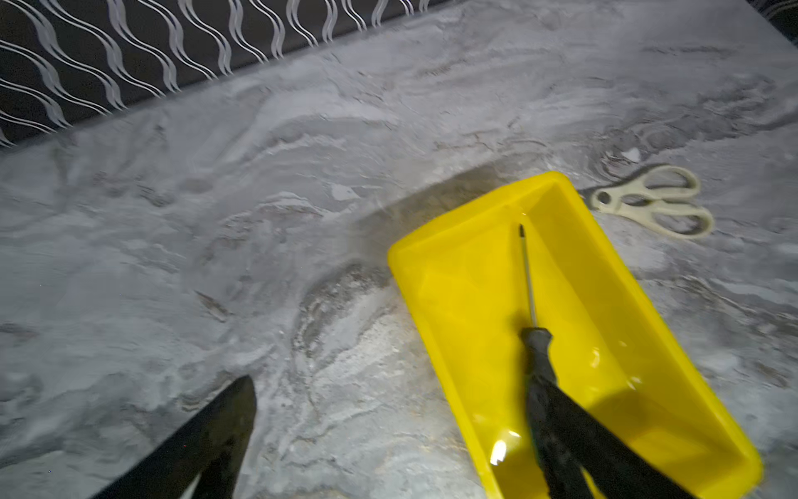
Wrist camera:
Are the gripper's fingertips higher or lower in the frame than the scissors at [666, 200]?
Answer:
Lower.
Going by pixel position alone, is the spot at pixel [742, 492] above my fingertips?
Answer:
No.
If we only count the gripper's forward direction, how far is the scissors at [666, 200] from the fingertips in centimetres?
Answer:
Around 24.4 cm.
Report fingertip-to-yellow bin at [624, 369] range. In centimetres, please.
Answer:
Around 28.5 cm.
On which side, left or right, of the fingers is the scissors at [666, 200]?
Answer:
Right.
